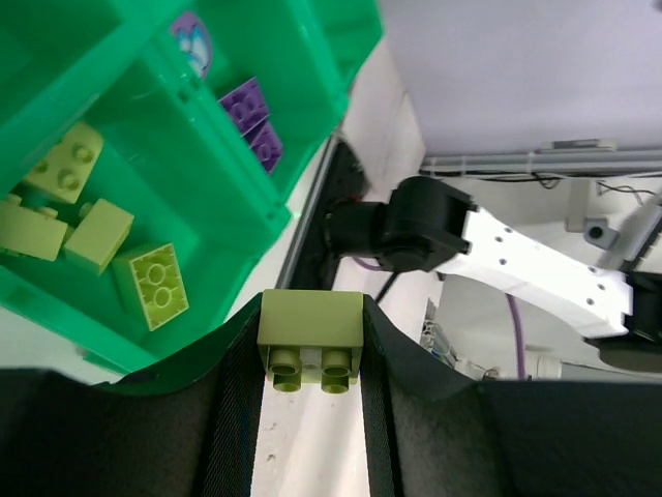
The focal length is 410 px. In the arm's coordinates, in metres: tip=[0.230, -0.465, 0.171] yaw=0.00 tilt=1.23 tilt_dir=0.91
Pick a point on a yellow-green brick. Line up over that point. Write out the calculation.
Yellow-green brick: pixel (99, 235)
Going straight down, the gripper lands at: (85, 274)
Gap right in the picture ≈ -0.008 m (measured parallel to the ground, though from here the point appears right of the landing spot)
Gap up in the picture ≈ 0.022 m
Picture right, in the arm's axes = (cos(yaw), sin(yaw)) = (cos(0.00), sin(0.00)) = (1.000, 0.000)
Picture up, in the arm's axes = (-sin(yaw), cos(yaw)) = (0.000, 1.000)
Move = gap right * picture right + gap up * picture up = -0.008 * (1.000, 0.000) + 0.022 * (0.000, 1.000) = (-0.008, 0.022) m
New position = tip + move = (0.230, -0.465) + (-0.008, 0.022) = (0.222, -0.443) m
Length of the move = sqrt((-0.008)^2 + 0.022^2) = 0.023 m
Lined up already (within 0.02 m)? 0.023 >= 0.02, so no
